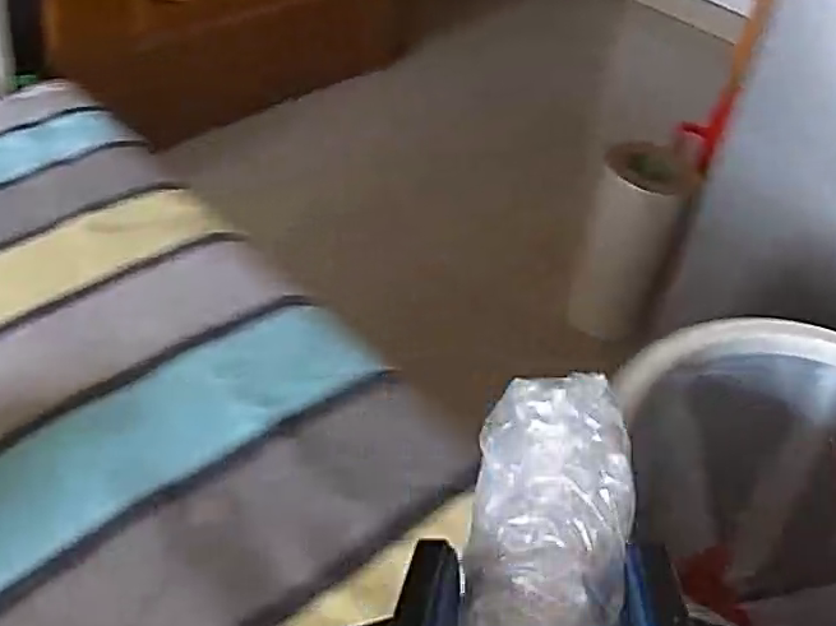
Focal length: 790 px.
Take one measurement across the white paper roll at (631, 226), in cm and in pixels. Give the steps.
Physical size ≈ 27.1 cm
Opposite edges: (595, 335), (659, 145)
Size in the image = √((659 − 595)² + (335 − 145)²) = 200 px
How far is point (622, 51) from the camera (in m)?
1.973
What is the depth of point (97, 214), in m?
0.297
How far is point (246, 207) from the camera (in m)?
1.149
